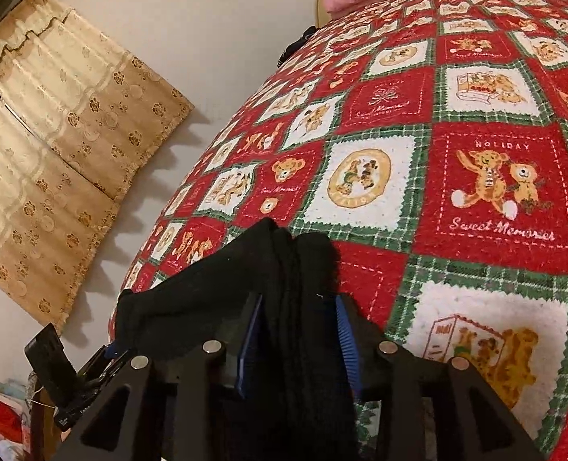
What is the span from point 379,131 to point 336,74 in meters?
0.195

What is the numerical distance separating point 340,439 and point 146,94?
1.533 meters

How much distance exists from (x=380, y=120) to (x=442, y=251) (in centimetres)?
12.2

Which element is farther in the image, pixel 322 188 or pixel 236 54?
pixel 236 54

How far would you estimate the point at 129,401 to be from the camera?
0.048 meters

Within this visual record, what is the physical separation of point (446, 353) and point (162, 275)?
341 millimetres

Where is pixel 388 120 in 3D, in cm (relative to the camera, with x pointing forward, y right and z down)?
(16.3, 7.7, -8.4)

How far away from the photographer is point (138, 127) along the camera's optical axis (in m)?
1.081

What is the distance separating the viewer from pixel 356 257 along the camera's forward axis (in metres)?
0.127

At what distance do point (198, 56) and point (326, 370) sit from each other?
1.791 metres

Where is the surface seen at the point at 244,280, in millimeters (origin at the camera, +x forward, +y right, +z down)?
(153, -25, 31)

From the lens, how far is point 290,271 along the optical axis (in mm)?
132

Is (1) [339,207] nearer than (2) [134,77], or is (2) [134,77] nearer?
(1) [339,207]

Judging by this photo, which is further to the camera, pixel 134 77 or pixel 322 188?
pixel 134 77

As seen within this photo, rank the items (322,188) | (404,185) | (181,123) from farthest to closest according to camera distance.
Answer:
(181,123) > (322,188) > (404,185)

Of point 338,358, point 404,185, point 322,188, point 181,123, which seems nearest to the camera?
point 338,358

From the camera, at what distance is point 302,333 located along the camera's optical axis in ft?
0.356

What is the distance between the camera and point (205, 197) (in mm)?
364

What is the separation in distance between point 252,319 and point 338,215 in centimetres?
8.5

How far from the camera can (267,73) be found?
1.584 metres

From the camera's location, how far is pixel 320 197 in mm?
172

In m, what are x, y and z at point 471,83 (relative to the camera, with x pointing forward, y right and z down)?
(0.118, 0.135, -0.110)

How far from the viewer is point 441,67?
0.148 metres
